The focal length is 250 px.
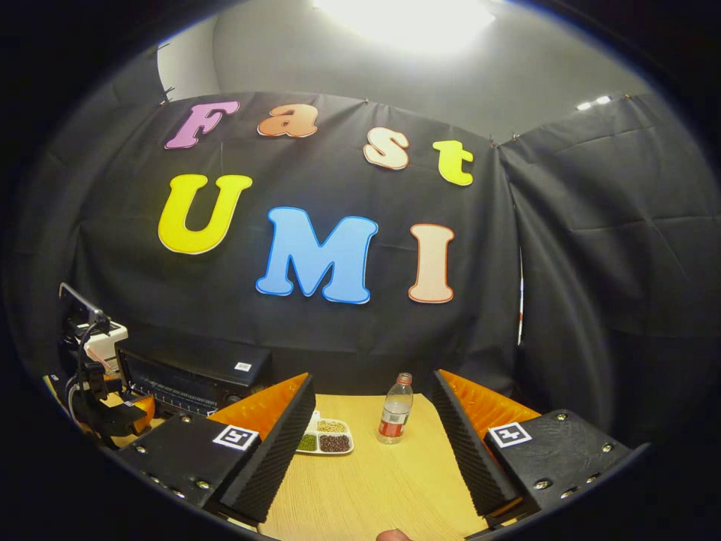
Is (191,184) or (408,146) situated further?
(408,146)

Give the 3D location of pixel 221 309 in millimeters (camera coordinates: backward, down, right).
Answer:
(-615, 126, -409)

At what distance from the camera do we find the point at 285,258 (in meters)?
0.66

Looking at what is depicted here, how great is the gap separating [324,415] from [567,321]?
33.61 inches

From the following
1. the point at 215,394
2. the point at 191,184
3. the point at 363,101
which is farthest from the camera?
the point at 363,101

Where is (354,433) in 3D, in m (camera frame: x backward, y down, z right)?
(-0.447, 0.436, -0.019)

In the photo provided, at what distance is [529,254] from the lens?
0.77 m

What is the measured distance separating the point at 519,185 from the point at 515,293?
52.9 centimetres

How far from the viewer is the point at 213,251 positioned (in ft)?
2.04

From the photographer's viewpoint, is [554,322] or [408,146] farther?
[408,146]

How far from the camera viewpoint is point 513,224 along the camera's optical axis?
2.704 ft

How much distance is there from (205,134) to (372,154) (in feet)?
2.18

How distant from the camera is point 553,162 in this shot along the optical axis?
2.124 ft

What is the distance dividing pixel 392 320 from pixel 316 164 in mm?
608

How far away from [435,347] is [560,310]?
49.0 cm

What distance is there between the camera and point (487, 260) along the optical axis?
31.10 inches

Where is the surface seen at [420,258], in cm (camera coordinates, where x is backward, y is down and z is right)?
(-74.1, -4.5, 18.8)

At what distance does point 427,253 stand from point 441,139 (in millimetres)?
589

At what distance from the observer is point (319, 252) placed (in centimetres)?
67.6

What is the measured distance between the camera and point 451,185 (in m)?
0.81

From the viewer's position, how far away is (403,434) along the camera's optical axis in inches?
17.61

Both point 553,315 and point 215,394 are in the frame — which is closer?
point 215,394

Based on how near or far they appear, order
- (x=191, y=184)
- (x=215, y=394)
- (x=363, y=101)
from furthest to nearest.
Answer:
(x=363, y=101)
(x=191, y=184)
(x=215, y=394)
